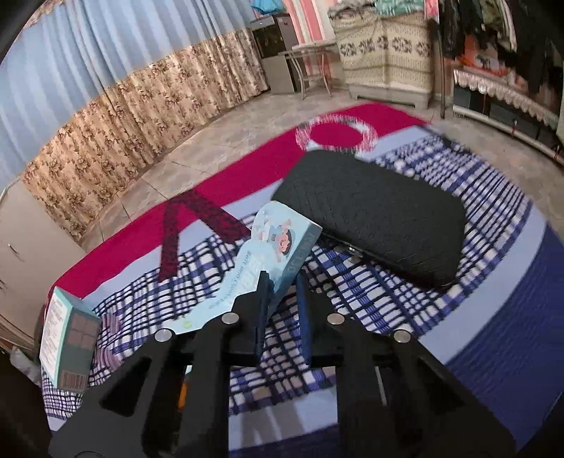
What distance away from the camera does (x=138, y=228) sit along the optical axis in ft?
0.718

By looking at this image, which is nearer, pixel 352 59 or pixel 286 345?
pixel 286 345

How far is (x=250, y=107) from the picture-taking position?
2.155m

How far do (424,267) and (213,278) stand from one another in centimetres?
15.8

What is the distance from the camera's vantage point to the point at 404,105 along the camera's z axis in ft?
4.509

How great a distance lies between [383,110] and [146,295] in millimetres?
369

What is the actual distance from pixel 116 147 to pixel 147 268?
6.587 feet

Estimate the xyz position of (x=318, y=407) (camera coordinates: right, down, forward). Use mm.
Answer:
(22, 110, 95)

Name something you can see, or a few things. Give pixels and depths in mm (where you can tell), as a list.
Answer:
- checked bedspread [405, 310]: 119 mm
- flat pale-blue printed packet [267, 254]: 130 mm
- small teal cardboard box [69, 346]
- black textured case [373, 218]: 148 mm

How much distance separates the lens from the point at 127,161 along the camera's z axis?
1.605 m

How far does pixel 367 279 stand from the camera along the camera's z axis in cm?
14.1

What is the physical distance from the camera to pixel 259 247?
13.7cm

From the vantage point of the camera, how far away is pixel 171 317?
0.152 meters

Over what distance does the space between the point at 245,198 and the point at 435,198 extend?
0.552ft

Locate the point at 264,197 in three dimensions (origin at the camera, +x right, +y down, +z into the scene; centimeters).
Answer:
(-1.5, -2.5, 19.8)

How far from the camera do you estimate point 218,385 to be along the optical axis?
0.046 meters

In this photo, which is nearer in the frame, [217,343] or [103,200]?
[217,343]

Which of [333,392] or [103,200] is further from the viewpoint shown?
[103,200]
